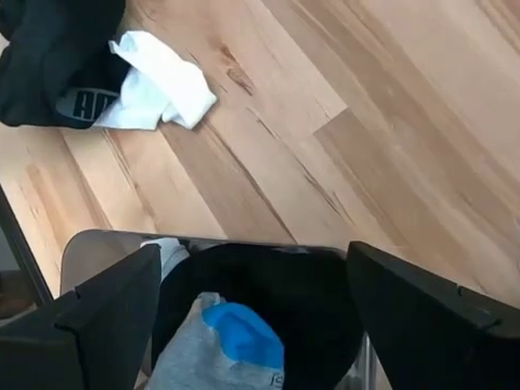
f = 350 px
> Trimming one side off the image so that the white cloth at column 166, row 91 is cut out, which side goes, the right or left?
left
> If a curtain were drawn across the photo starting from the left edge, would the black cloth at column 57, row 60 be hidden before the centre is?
yes
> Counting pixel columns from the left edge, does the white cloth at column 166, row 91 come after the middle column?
no
